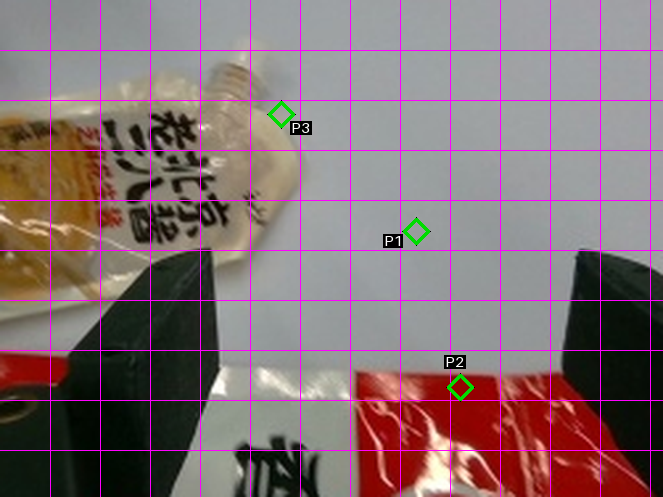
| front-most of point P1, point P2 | point P2 |
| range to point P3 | 24.5 cm |
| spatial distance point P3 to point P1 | 7.7 cm |
